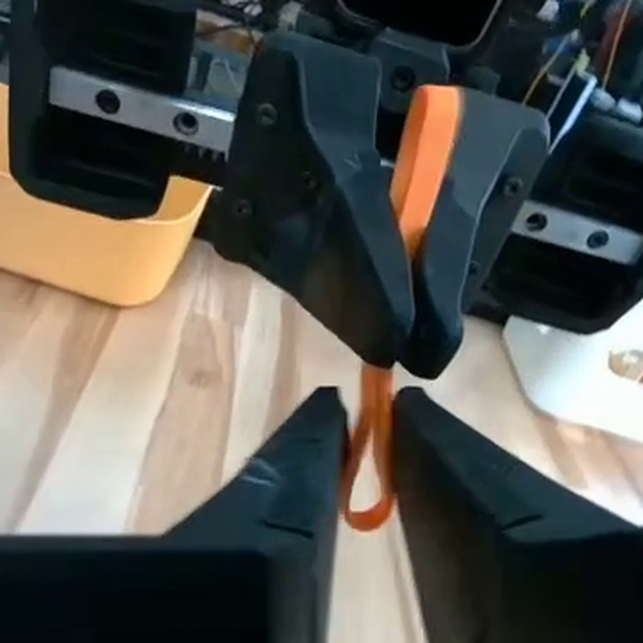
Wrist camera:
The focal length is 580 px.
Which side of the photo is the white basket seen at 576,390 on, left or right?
right
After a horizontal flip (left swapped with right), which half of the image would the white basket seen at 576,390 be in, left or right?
left
